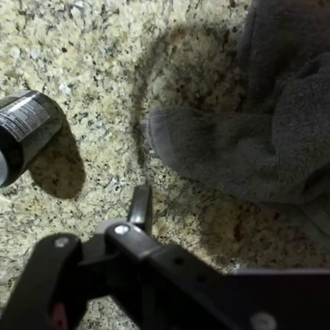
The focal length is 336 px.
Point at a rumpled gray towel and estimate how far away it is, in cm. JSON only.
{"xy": [321, 119], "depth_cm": 26.8}
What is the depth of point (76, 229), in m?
0.443
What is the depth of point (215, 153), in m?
0.320
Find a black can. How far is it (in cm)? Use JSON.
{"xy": [1, 139], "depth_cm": 26.6}
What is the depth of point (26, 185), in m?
0.415
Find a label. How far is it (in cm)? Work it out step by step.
Pixel: (21, 117)
Edges: (8, 104), (31, 132)
Span in the image = √((31 − 8)² + (132 − 104)²) = 36 px
True span ≈ 3.3 cm
Distance from the camera = focal length × true span ÷ span in the image = 336 × 3.3 ÷ 36 = 30.8 cm
